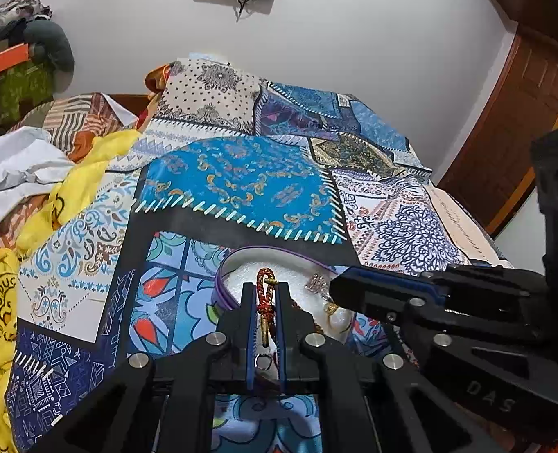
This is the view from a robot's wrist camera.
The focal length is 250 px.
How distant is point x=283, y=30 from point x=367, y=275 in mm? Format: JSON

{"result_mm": 1449}

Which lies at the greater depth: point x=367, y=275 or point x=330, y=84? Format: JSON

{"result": "point x=330, y=84"}

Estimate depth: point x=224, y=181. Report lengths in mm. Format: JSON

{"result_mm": 251}

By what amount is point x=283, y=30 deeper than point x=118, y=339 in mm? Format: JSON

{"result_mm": 942}

